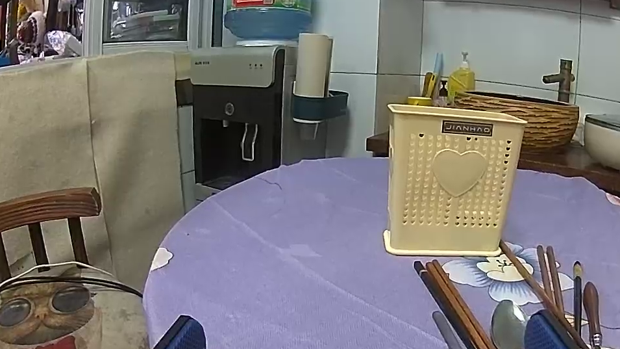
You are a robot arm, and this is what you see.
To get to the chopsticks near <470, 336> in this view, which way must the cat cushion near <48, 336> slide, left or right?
Right.
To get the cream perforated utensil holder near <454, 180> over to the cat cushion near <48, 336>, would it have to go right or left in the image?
Left.
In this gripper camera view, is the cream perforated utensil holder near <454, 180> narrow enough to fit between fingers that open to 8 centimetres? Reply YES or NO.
NO.
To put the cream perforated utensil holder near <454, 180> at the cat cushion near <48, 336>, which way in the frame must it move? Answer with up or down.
Down.
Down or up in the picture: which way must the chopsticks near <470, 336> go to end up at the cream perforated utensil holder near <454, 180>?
Up.
